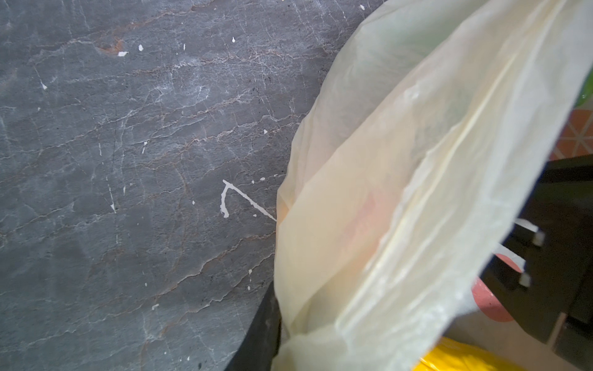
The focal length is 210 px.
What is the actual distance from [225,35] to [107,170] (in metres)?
0.137

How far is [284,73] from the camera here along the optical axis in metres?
0.176

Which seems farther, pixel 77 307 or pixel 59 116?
pixel 59 116

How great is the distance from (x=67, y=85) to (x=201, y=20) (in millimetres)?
117

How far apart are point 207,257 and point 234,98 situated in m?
0.115

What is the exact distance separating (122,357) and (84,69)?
7.88 inches

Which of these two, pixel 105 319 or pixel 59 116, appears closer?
pixel 105 319

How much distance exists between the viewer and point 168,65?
0.171 meters

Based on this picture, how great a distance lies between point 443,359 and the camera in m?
0.117

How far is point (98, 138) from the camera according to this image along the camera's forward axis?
15.7 centimetres

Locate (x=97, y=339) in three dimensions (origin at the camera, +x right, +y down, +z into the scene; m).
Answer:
(-0.126, 0.095, 0.132)

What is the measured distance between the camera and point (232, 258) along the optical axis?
146 millimetres

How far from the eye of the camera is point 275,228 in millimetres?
152

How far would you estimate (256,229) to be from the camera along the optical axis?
15.1 centimetres

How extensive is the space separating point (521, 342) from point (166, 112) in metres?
0.302

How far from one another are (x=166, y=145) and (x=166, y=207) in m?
0.044

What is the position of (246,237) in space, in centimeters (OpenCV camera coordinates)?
(-3.6, 3.9, 14.9)

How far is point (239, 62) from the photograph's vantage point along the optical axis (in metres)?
0.175

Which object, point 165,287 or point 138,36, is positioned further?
point 138,36

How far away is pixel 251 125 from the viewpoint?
0.165 meters

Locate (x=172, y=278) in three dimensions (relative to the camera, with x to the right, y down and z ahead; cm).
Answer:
(-8.4, 6.3, 14.1)
